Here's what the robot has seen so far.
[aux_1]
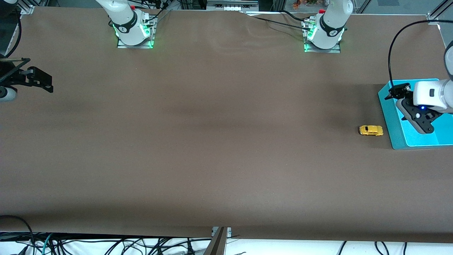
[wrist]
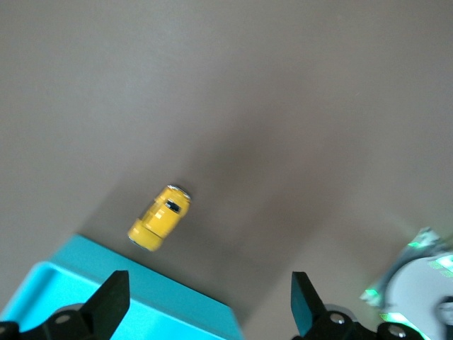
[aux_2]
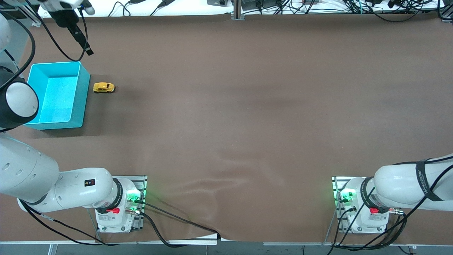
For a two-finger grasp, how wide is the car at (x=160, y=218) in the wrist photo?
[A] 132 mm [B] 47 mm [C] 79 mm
[B]
